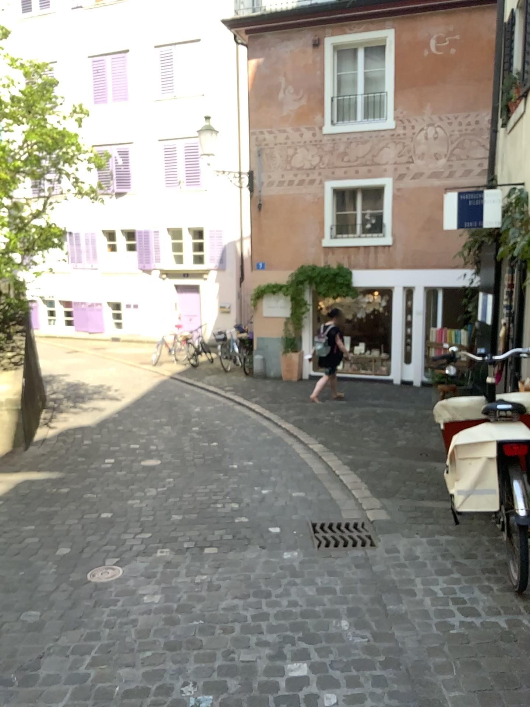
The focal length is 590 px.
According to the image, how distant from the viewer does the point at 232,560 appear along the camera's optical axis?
11.1ft

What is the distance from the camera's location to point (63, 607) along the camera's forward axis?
2910 mm

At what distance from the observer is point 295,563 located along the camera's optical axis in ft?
11.0

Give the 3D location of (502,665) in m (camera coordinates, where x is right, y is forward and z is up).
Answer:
(0.92, 2.32, -1.23)

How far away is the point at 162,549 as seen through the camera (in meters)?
3.57

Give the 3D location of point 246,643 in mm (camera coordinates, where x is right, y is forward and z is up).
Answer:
(-87, 2535, -1249)

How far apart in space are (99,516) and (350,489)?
1.92 metres

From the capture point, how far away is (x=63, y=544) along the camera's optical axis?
3.71m

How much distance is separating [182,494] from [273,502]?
0.74 metres

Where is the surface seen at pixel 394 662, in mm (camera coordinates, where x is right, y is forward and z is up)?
(512, 2359, -1239)

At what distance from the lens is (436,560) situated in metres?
3.29

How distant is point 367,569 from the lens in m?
3.25

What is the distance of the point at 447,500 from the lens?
4238 millimetres

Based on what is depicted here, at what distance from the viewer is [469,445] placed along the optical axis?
2785 mm

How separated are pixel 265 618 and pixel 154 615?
20.6 inches
